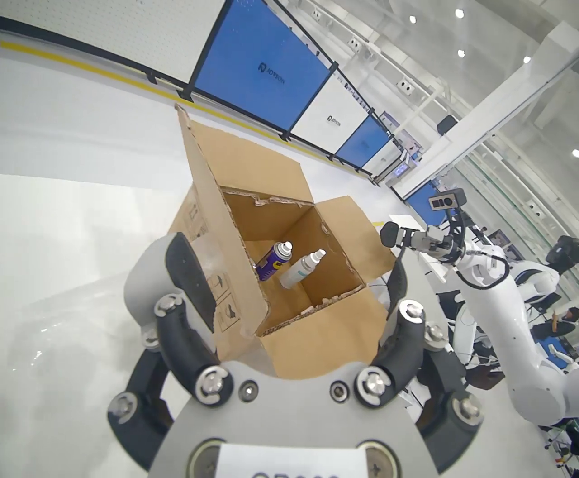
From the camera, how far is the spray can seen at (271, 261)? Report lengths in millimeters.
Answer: 452 millimetres
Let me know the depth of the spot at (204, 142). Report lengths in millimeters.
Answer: 346 millimetres
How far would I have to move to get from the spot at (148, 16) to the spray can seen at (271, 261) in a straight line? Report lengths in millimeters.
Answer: 2225 millimetres
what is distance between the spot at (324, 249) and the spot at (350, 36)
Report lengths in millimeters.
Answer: 8868 millimetres
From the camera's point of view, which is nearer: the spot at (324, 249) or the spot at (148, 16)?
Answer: the spot at (324, 249)
